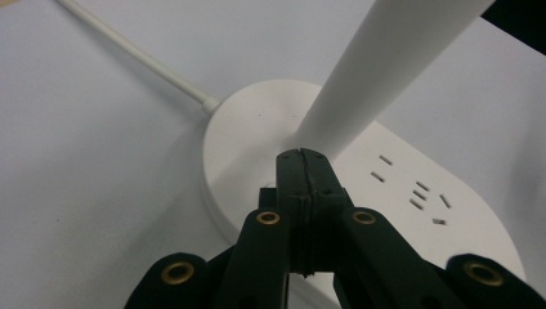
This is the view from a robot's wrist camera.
**How far into the scene is the pole near (379, 66), counting from the camera?**
7.6 centimetres

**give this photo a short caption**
black gripper over a white base with outlet slots

**Estimate how far from the lens point (232, 207) is.**
12.2 centimetres

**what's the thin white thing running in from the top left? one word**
cable

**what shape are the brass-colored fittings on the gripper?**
round rings

